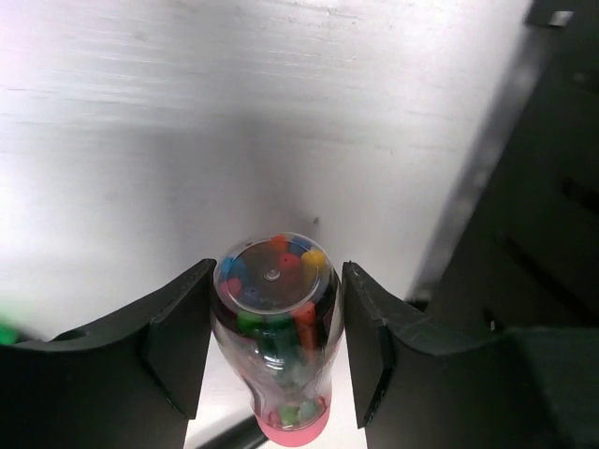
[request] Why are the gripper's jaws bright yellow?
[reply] They're black, not yellow.
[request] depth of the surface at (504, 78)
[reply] 6.0 inches
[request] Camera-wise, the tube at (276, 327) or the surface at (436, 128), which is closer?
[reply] the tube at (276, 327)
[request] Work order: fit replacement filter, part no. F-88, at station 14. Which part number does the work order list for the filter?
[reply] The filter's part number is F-88.
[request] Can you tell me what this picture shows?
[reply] A black two-jawed gripper is around a clear container with colourful bits inside, above a shiny, pale grey surface.
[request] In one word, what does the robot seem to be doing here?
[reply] Grasping
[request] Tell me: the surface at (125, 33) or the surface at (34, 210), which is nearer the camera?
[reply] the surface at (125, 33)
